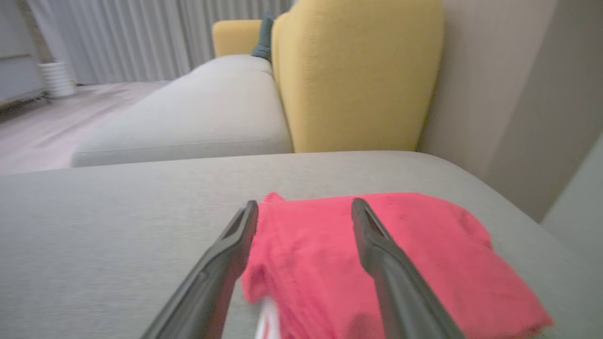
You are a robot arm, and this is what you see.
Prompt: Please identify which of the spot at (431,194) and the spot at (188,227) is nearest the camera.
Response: the spot at (188,227)

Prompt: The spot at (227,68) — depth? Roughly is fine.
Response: 59 inches

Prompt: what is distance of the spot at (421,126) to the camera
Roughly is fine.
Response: 22 inches

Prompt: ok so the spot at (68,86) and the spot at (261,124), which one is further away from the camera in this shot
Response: the spot at (68,86)

